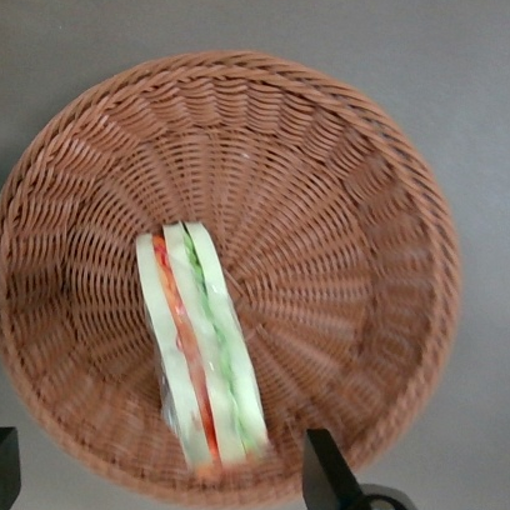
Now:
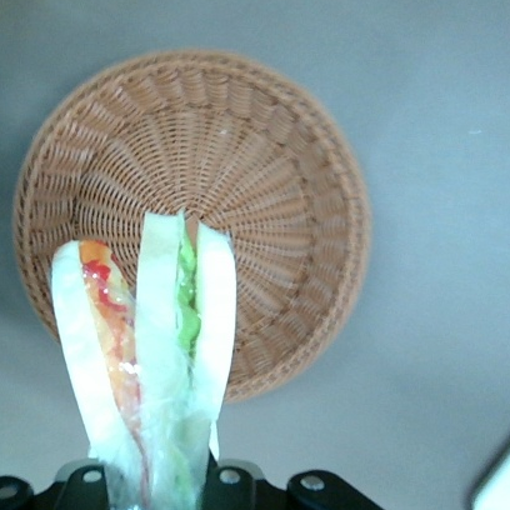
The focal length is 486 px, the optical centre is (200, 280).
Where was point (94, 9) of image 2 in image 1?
[59, 17]
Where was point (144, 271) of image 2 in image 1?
moved
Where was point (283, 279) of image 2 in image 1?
[340, 331]
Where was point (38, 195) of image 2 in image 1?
[14, 267]
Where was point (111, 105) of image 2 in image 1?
[96, 138]
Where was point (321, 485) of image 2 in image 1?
on the gripper
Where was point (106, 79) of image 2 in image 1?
[86, 105]
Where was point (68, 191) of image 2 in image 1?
[53, 254]
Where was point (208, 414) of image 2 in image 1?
moved
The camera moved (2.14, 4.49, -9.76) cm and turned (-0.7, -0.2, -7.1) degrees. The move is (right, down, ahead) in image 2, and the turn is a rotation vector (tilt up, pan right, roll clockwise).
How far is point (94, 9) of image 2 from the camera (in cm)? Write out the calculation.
In image 1: (59, 17)
Lens distortion: small
Without the rotation = (59, 17) rotated by (0.7, 0.2, 7.1) degrees = (94, -6)
Disparity in y = -6 - 9 = -15 px
Pixels from centre = -6 - 280 = -286 px
Depth = (focal length * move down - pixels from centre * move ahead) / disparity = (486 * 4.49 - (-286) * (-9.76)) / (-15) = (2182.14 - 2791.36) / (-15) = -609.22 / (-15) = 40.6 cm
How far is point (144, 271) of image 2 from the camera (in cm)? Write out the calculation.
In image 1: it moved, so can't triangulate
Depth ≈ 14.1 cm
